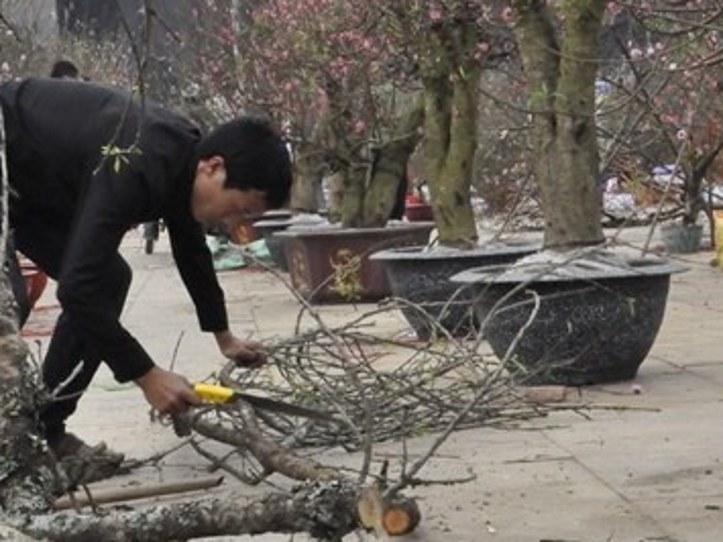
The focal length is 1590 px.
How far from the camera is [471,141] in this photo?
12105mm

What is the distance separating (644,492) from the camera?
555 centimetres

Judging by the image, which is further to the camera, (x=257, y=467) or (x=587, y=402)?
(x=587, y=402)

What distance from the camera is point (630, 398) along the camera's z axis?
25.3ft

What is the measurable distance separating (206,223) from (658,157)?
625 inches

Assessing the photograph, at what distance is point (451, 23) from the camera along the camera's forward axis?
473 inches

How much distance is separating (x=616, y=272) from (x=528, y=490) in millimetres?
2445

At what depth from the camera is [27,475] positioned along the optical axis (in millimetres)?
3314

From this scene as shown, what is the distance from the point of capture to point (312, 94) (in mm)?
17670

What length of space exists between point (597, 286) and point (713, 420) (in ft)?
3.66

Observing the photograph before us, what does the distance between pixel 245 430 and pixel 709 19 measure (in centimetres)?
275

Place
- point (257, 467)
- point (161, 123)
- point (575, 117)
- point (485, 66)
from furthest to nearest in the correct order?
1. point (485, 66)
2. point (575, 117)
3. point (257, 467)
4. point (161, 123)

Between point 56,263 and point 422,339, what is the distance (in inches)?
155

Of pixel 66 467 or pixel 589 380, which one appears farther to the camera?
pixel 589 380

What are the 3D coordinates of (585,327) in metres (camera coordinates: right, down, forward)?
(1.10, 0.28, 7.91)

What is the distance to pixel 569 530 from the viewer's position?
504cm

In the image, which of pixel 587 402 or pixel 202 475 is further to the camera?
pixel 587 402

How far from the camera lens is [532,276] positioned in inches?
297

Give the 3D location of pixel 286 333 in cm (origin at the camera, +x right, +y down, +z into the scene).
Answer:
(-54, 45, 1148)

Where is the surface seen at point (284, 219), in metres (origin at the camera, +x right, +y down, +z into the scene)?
(-1.01, -0.68, 20.85)

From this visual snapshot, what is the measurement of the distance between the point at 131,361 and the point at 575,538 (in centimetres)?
149

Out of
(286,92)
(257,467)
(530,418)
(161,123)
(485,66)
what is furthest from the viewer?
(286,92)

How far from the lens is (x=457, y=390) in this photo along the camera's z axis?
20.9 ft
